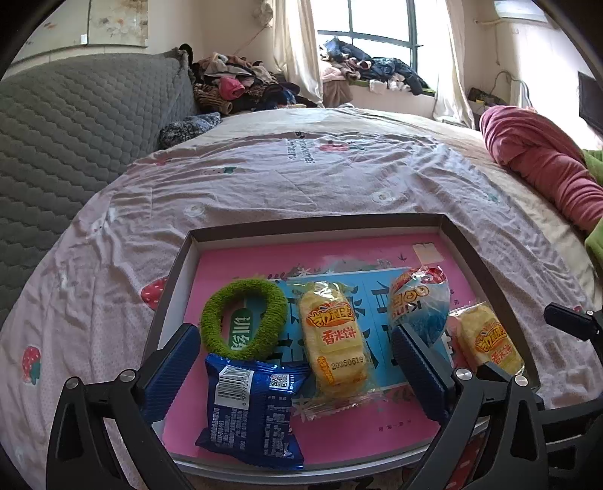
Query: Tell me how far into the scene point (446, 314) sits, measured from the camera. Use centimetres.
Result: I'd say 13.0 centimetres.
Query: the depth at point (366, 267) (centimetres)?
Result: It's about 22.7 centimetres away.
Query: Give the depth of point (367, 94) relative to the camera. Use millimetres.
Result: 1961 millimetres or so.
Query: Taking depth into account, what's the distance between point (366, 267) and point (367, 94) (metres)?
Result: It's about 2.570 metres.
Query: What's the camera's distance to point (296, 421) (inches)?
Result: About 5.1 inches from the camera.
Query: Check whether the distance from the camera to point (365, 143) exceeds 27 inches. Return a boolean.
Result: False
